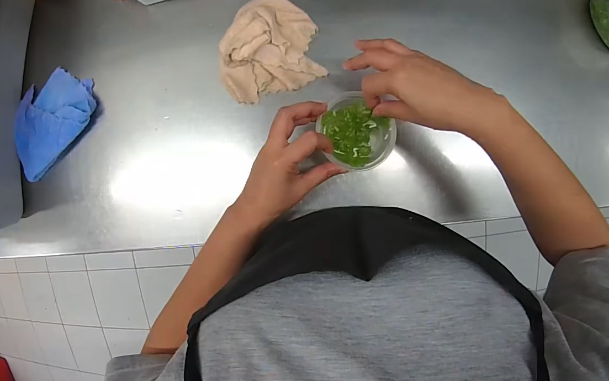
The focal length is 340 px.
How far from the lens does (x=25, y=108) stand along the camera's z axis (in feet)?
1.355

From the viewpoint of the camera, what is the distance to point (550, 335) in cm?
14.2

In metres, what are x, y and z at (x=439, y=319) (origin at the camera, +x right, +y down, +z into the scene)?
(0.075, 0.069, 0.166)

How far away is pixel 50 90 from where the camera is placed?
412 mm

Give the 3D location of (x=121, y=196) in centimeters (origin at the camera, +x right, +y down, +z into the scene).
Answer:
(-25.8, 0.4, 43.2)

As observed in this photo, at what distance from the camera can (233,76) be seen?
40.5cm

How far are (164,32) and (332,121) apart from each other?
0.280m

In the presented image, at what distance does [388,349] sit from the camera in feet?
0.530

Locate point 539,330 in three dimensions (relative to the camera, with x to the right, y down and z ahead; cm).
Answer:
(13.7, 7.6, 14.9)

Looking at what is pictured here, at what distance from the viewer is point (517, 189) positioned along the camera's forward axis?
0.266 m

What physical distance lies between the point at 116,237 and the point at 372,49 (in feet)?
1.363

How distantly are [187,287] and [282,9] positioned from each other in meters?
0.356

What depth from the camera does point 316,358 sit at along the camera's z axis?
16.3 centimetres

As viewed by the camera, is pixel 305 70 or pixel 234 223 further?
pixel 305 70

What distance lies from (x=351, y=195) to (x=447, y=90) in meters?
0.197

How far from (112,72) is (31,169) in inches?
7.99

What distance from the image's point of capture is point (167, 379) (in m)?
0.170

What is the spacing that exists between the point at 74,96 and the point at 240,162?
0.283 metres

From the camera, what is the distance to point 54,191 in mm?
435
